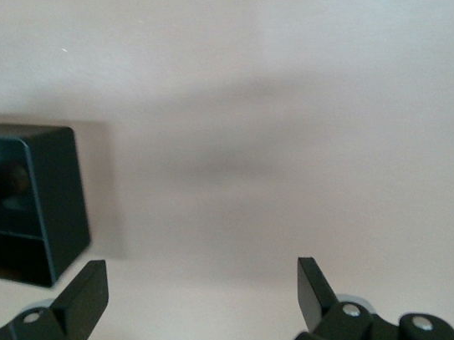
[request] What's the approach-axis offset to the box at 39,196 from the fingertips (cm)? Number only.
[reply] 28.3
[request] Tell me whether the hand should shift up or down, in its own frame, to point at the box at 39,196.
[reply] down
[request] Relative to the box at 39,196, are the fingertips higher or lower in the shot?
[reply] lower
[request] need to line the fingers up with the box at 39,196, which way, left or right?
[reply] left
